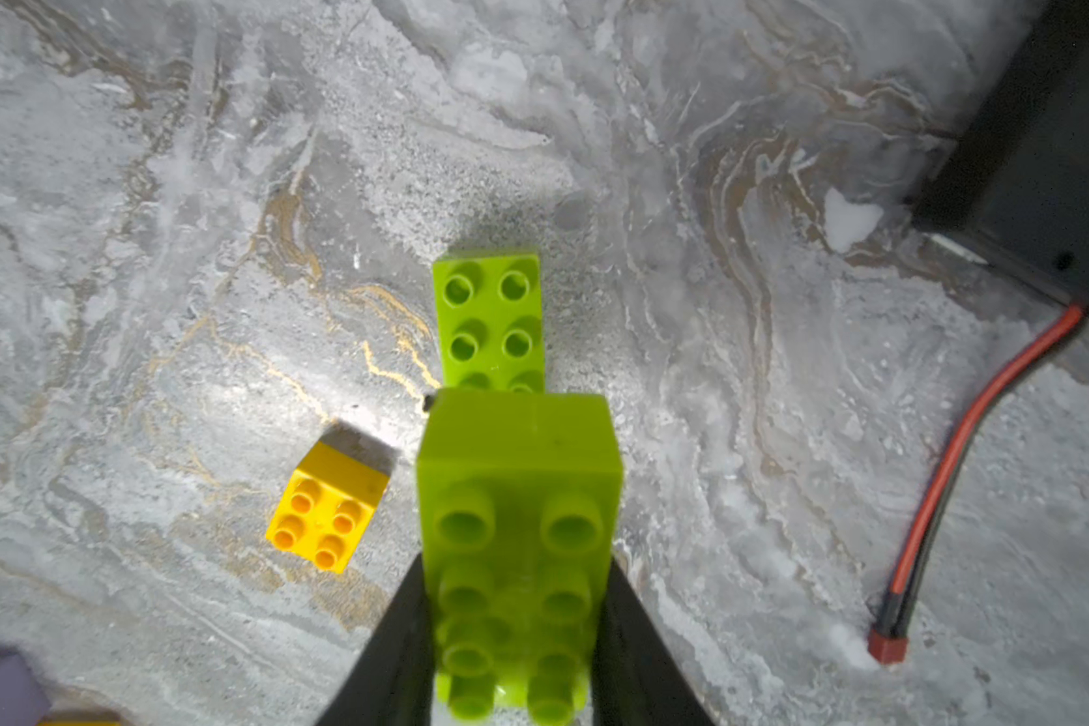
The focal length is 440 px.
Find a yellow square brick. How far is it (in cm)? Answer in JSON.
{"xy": [325, 511], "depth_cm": 16.0}
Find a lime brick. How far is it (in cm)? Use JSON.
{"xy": [518, 487], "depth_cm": 6.9}
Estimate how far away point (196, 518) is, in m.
0.18
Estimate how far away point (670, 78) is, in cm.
14.5
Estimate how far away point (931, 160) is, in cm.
15.2
